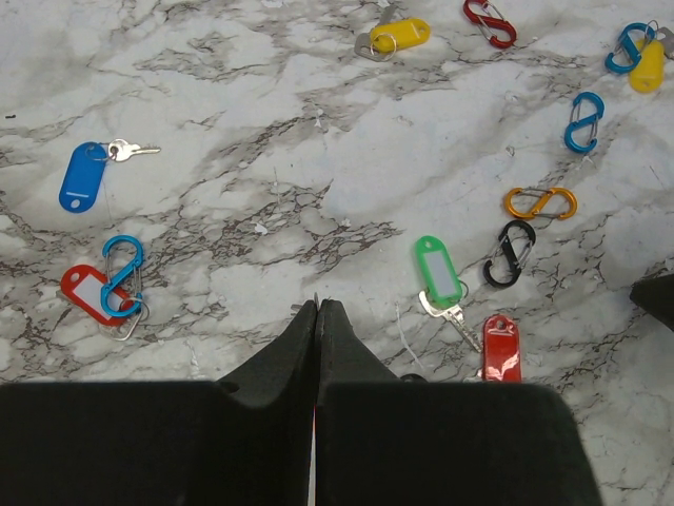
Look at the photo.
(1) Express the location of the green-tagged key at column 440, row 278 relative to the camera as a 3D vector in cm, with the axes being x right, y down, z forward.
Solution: (6.3, 1.3, 26.1)
